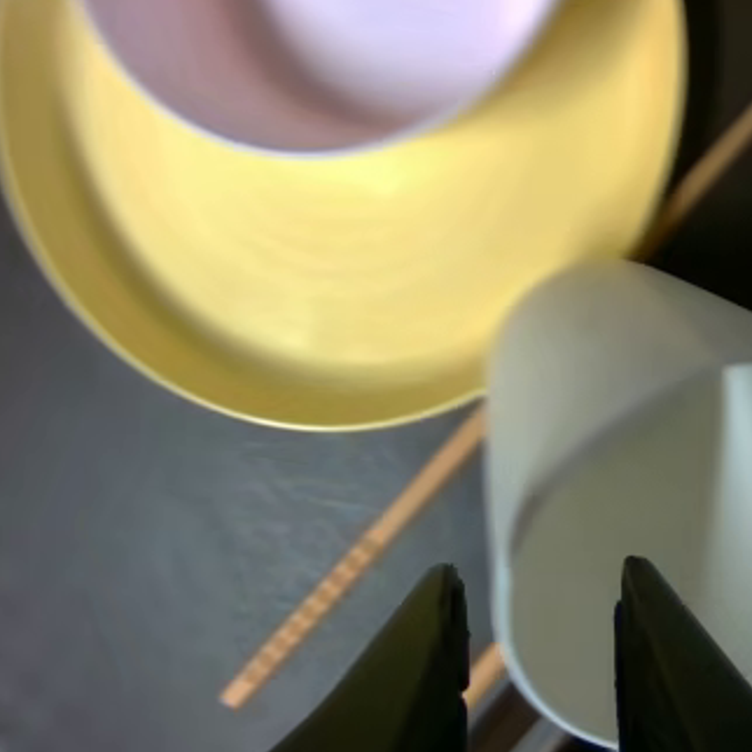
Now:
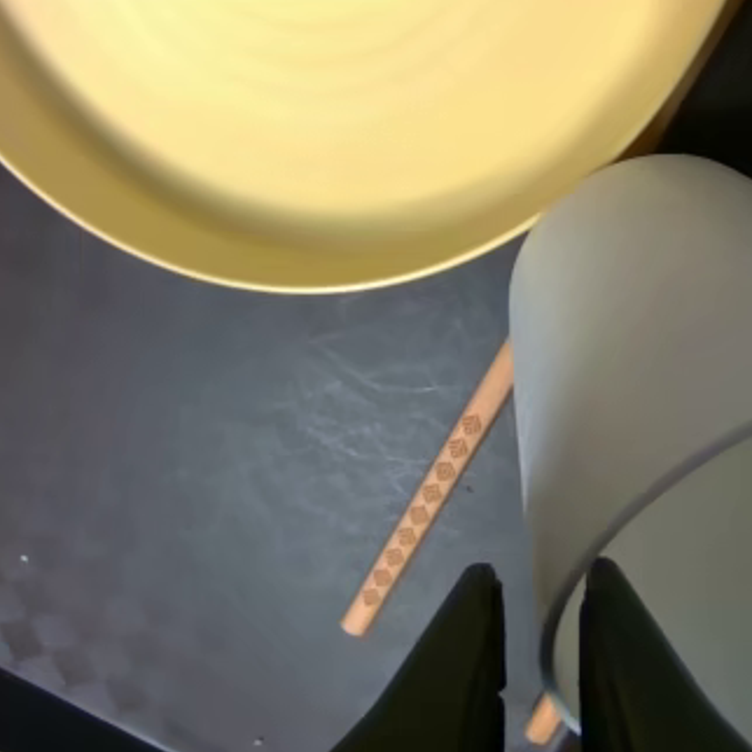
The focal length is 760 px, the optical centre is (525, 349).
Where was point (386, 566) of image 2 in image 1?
[272, 651]
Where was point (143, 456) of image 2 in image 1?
[83, 510]
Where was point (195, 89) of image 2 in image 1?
[206, 235]
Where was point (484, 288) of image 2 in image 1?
[396, 435]
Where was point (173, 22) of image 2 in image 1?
[204, 183]
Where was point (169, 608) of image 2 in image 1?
[67, 647]
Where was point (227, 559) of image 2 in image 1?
[130, 614]
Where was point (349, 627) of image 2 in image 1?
[226, 699]
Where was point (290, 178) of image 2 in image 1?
[264, 318]
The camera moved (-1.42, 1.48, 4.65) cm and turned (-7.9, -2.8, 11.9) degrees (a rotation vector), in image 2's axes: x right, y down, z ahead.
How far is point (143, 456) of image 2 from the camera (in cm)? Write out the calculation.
In image 1: (83, 510)
Lens distortion: small
Corrected for the turn = (83, 510) rotated by (7.9, 2.8, -11.9) degrees = (171, 480)
Parallax in x = 171 − 143 = 28 px
Pixels from centre = 171 − 525 = -354 px
Depth = (focal length × move right − pixels from centre × move ahead) ÷ parallax = (760 × (-1.42) − (-354) × 4.65) ÷ 28 = (-1079.2 − (-1646.1)) ÷ 28 = 566.9 ÷ 28 = 20.2 cm
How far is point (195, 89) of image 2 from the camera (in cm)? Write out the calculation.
In image 1: (206, 235)
Lens distortion: small
Corrected for the turn = (206, 235) rotated by (7.9, 2.8, -11.9) degrees = (214, 195)
Parallax in y = 195 − 89 = 106 px
Pixels from centre = 195 − 349 = -154 px
Depth = (focal length × move down − pixels from centre × move ahead) ÷ parallax = (760 × 1.48 − (-154) × 4.65) ÷ 106 = (1124.8 − (-716.1)) ÷ 106 = 1840.9 ÷ 106 = 17.4 cm
